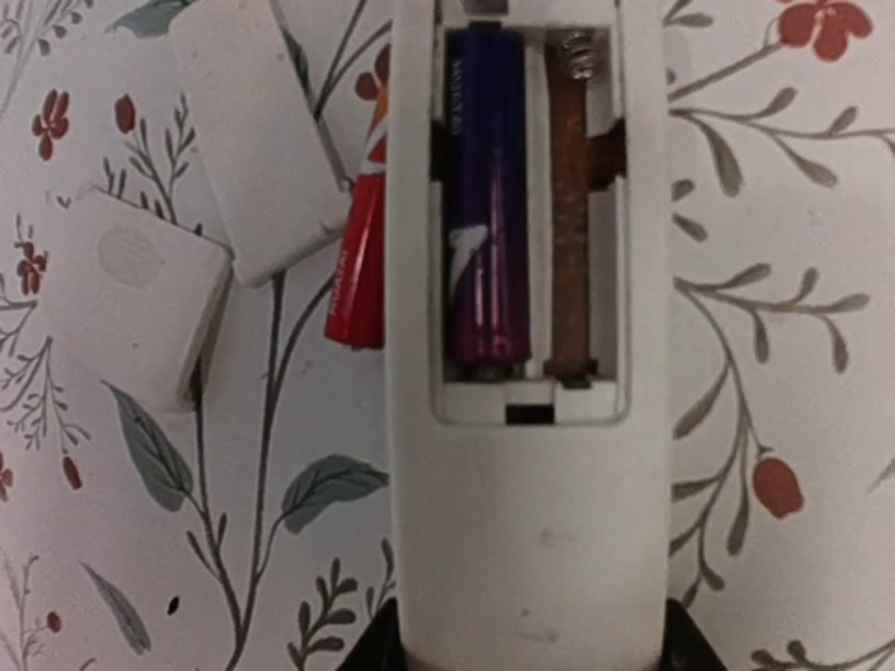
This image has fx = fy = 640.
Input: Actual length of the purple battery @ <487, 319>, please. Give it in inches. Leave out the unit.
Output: 1.8
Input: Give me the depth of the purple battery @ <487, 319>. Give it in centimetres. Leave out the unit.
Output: 7.6
